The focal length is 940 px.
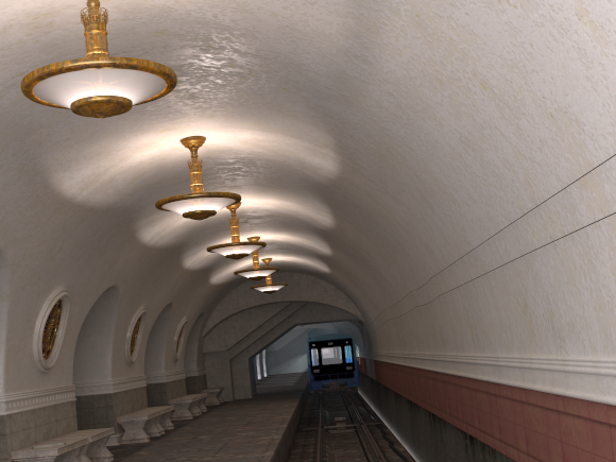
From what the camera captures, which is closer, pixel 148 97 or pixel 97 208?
pixel 148 97

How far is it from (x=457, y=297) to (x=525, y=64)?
5806 millimetres

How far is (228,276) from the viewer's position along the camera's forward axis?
26469mm

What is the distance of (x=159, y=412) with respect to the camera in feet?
61.0

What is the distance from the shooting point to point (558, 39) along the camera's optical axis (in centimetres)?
433

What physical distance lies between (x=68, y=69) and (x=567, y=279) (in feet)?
10.8

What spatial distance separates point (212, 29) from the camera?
7.33 m

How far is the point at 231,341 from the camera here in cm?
3074

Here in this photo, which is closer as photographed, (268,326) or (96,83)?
(96,83)

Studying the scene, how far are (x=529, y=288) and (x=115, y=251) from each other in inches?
354

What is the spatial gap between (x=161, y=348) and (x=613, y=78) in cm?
2015

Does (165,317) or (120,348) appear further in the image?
(165,317)

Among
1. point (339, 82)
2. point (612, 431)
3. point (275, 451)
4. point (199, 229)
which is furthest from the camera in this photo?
point (199, 229)

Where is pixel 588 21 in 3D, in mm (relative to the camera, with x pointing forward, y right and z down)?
(3961, 1127, -838)

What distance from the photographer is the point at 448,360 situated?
471 inches

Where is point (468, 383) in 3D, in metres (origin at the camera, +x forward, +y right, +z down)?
(10.69, 1.81, 1.73)

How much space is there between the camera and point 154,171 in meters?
12.1

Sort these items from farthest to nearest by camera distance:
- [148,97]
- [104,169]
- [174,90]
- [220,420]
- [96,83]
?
1. [220,420]
2. [104,169]
3. [174,90]
4. [148,97]
5. [96,83]

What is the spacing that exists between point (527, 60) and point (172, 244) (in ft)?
43.5

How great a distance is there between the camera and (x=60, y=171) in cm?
1014

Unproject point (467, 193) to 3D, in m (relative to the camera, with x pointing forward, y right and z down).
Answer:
(7.56, 1.25, -0.29)

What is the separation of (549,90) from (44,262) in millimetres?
8546

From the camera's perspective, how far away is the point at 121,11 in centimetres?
692
